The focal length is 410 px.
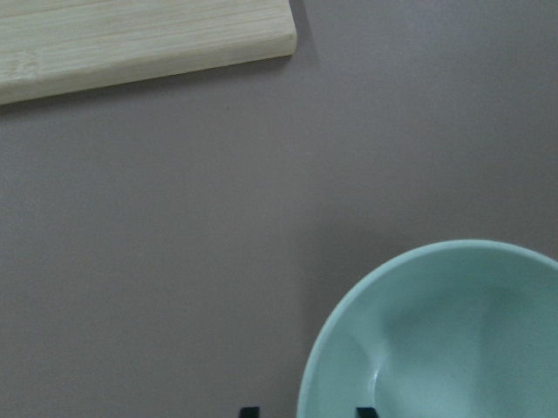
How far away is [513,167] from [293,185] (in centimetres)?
12.2

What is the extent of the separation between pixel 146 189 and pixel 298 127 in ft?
0.292

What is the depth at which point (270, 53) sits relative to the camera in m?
0.226

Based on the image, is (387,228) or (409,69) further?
(409,69)

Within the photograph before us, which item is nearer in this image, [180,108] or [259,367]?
[259,367]

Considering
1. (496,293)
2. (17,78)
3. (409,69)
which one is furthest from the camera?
(409,69)

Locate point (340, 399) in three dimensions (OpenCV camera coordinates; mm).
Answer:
(27, 84, 180)

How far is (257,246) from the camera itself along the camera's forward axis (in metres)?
0.211

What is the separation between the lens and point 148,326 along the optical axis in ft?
0.656

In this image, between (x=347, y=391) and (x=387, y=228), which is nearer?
(x=347, y=391)

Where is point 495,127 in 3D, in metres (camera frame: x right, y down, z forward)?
(0.122, -0.048, 0.229)

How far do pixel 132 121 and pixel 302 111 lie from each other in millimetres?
94

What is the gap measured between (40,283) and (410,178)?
0.654 feet

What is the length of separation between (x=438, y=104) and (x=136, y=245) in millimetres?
183

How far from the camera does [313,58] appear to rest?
0.773ft

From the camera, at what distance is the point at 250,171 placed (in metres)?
0.219

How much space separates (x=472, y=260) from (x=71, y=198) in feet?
0.646

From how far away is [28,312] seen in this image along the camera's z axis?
200 mm

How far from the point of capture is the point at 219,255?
20.9 centimetres

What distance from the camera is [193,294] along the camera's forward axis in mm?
204

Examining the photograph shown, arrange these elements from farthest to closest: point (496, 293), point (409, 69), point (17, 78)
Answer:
1. point (409, 69)
2. point (17, 78)
3. point (496, 293)

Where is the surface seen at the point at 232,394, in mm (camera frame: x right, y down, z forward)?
(-23, 88, 194)

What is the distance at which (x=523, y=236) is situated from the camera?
0.216 m
